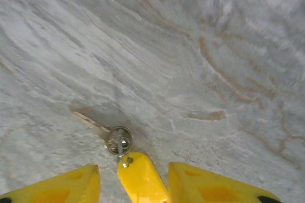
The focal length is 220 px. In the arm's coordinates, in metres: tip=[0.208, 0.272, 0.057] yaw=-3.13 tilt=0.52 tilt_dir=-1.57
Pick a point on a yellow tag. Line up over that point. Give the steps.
Yellow tag: at (145, 188)
Going straight down, the gripper lands at: (133, 154)
Offset right in the image ≈ 0.007 m
Offset up in the image ≈ -0.020 m
Image right, in the arm's axes = (cos(yaw), sin(yaw)) = (cos(-3.13), sin(-3.13)) = (-1.000, -0.012)
Image up, in the arm's axes = (-sin(yaw), cos(yaw)) = (0.012, -1.000)
Move = offset right × image right + offset up × image up = 0.007 × (-1.000, -0.012) + (-0.020) × (0.012, -1.000) = (-0.007, 0.020) m
Target = tip + move = (0.208, 0.272) + (-0.007, 0.020) = (0.201, 0.292) m
Distance to move = √((-0.007)² + 0.020²) = 0.021 m
Lined up before moving (within 0.02 m)? 0.021 ≥ 0.02, so no
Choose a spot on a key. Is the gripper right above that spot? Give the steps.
Key: at (119, 140)
Going straight down, the gripper lands at: (133, 154)
Offset right in the image ≈ -0.009 m
Offset up in the image ≈ 0.008 m
Image right, in the arm's axes = (cos(yaw), sin(yaw)) = (cos(-3.13), sin(-3.13)) = (-1.000, -0.012)
Image up, in the arm's axes = (-sin(yaw), cos(yaw)) = (0.012, -1.000)
Move = offset right × image right + offset up × image up = -0.009 × (-1.000, -0.012) + 0.008 × (0.012, -1.000) = (0.009, -0.008) m
Target = tip + move = (0.208, 0.272) + (0.009, -0.008) = (0.217, 0.264) m
Distance to move = √(0.009² + (-0.008)²) = 0.012 m
Lined up (within 0.02 m)? 0.012 < 0.02, so yes
